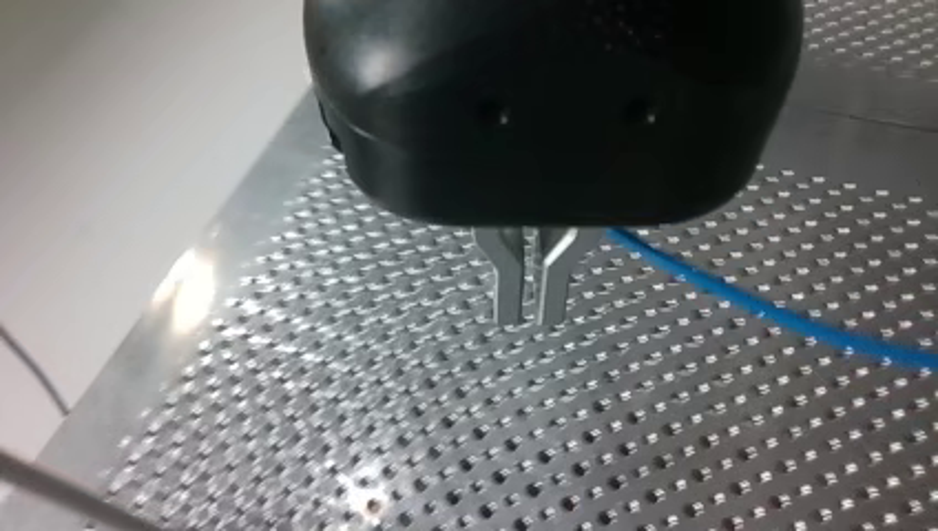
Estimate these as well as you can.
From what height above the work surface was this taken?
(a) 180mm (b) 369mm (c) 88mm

(b) 369mm

